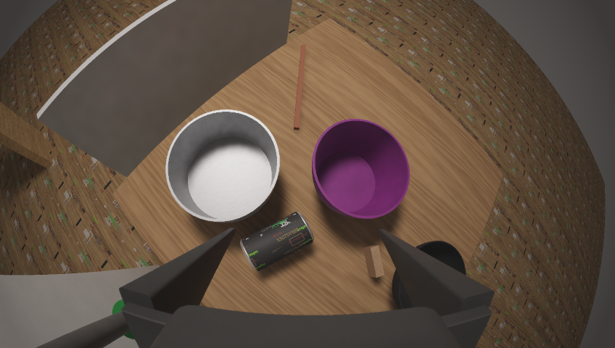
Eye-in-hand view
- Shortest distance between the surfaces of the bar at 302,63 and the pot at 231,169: 8.0 cm
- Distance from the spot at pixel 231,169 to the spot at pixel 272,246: 18.6 cm
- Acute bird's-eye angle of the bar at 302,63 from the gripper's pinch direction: 88°
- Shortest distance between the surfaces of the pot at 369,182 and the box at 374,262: 6.3 cm
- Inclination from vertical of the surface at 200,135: 6°
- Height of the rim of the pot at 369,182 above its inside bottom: 10.4 cm
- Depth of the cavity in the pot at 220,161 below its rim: 9.2 cm
